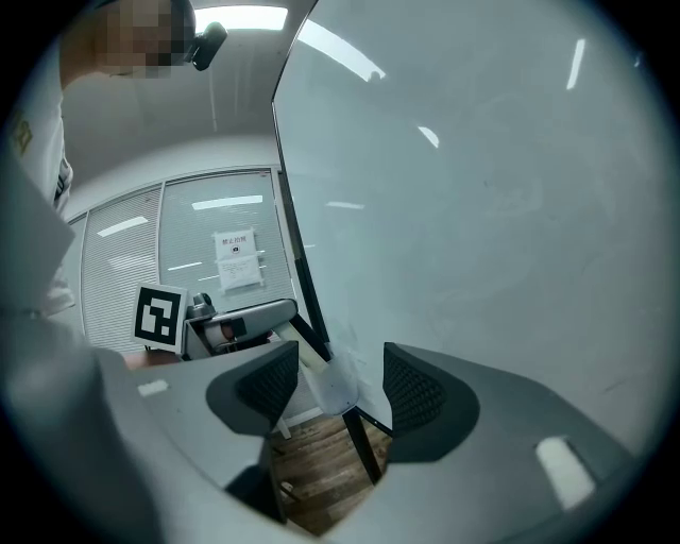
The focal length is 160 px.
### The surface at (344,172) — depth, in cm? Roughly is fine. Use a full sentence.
The camera is separated from the surface at (344,172) by 17 cm.

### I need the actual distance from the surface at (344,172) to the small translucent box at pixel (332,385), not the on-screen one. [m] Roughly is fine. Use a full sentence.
The straight-line distance between the surface at (344,172) and the small translucent box at pixel (332,385) is 0.28 m.

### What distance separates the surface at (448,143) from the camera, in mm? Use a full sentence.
Along the camera's viewing axis, the surface at (448,143) is 76 mm out.

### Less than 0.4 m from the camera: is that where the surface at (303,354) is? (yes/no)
yes

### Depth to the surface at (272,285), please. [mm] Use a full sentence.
In camera coordinates, the surface at (272,285) has a depth of 1206 mm.

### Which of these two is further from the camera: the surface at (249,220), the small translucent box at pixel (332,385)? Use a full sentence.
Between the surface at (249,220) and the small translucent box at pixel (332,385), the greater distance from the camera belongs to the surface at (249,220).

